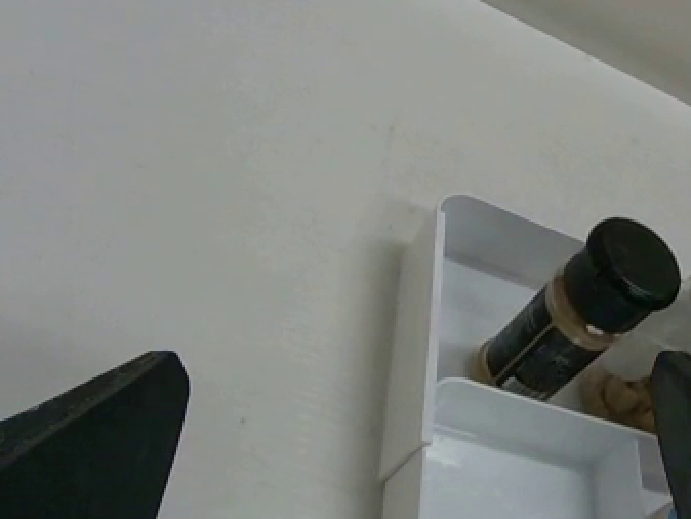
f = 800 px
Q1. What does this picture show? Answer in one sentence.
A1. A small seasoning-style bottle with a black cap leans in a white tray on a pale surface, with dark gripper fingers at the edges of the view.

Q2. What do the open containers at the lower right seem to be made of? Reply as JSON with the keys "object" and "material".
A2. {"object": "open containers", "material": "plastic"}

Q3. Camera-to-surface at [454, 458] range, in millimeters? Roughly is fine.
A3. 336 mm

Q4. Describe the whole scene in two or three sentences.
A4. A plain off-white surface fills most of the view, with white open containers at the lower right. A bottle with a black cap and dark label leans in one of them, next to something brown and lumpy. Dark gripper fingers come in at the lower left and right edges.

